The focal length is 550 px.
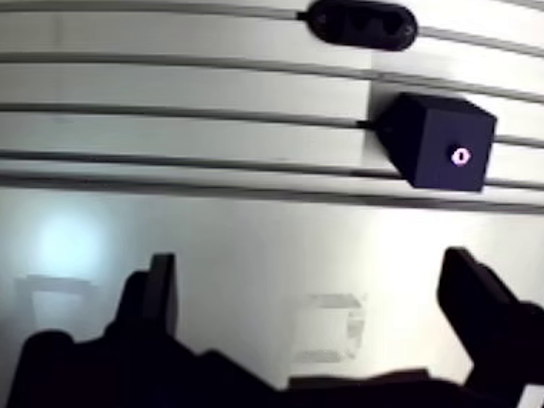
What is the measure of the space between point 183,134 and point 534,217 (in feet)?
1.338

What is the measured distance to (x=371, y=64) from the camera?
1.674 ft

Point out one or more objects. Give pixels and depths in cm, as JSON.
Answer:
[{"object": "smooth plate", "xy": [240, 248], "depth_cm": 56.6}]

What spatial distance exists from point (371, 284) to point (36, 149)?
387 millimetres

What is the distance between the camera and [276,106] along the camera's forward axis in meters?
0.517

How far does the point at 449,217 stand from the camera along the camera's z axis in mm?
579

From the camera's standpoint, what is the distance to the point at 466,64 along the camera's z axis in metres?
0.520

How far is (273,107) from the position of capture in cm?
51.8

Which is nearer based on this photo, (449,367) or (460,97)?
(460,97)

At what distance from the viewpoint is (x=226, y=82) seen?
503mm

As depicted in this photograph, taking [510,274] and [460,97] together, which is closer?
[460,97]

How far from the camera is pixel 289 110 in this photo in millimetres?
521

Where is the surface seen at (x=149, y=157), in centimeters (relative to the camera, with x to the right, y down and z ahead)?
(-12.0, -4.6, 52.9)

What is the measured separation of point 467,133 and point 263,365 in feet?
1.170

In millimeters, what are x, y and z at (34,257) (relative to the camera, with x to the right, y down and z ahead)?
(-250, 58, 542)

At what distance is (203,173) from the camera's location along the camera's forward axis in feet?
1.767

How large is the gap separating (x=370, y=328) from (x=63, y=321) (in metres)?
0.356

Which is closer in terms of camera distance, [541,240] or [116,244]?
[116,244]
